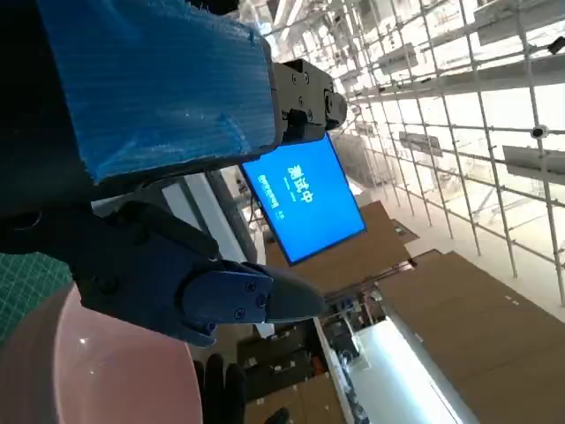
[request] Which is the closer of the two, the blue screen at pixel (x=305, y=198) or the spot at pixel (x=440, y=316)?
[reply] blue screen at pixel (x=305, y=198)
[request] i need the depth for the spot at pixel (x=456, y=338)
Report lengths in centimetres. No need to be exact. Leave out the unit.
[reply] 235
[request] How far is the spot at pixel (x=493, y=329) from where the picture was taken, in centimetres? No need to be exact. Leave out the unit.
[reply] 231
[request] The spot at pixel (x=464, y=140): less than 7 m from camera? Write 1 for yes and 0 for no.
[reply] 1
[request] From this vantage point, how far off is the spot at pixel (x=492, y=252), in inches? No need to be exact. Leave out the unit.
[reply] 144
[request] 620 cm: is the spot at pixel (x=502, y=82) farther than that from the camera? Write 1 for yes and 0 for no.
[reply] 0
